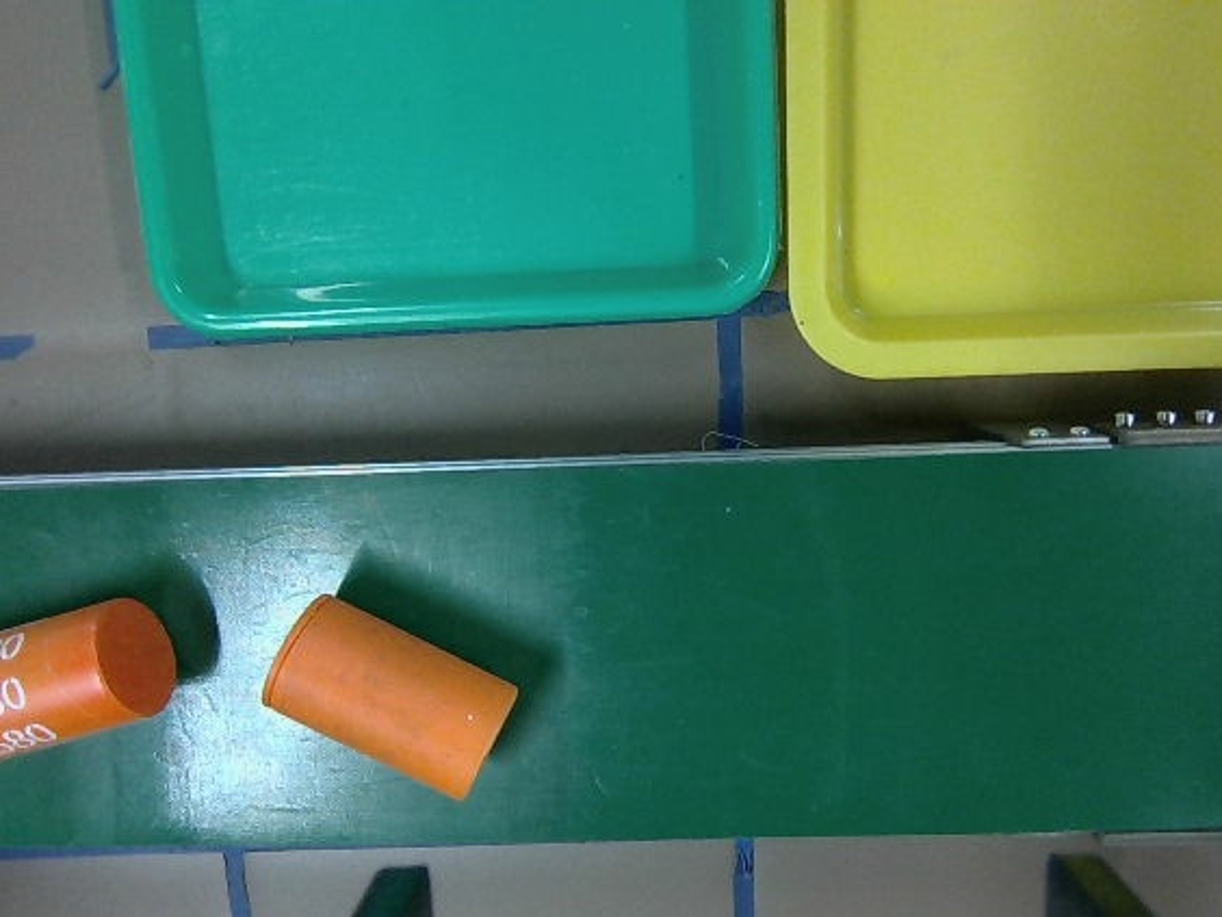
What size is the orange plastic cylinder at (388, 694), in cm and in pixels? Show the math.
Actual span ≈ 8.2 cm
Edges: (284, 642), (490, 745)
Apparent span = sqrt((490 - 284)^2 + (745 - 642)^2) = 230 px
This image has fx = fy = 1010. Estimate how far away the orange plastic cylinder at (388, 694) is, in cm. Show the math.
Depth = focal length * actual span / apparent span = 1010 * 8.2 / 230 = 36.0 cm
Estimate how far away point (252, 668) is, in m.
0.392
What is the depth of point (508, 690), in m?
0.378
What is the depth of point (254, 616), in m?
0.387
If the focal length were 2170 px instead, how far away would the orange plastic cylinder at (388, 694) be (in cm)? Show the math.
Depth = focal length * actual span / apparent span = 2170 * 8.2 / 230 = 77.4 cm
